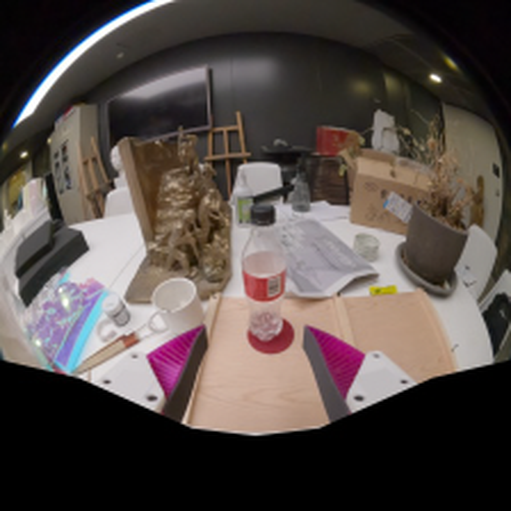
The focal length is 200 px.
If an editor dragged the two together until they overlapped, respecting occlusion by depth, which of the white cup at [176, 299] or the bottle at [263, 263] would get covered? the white cup
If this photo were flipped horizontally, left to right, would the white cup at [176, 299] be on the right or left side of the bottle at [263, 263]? right
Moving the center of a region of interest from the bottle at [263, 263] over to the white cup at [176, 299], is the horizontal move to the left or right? left
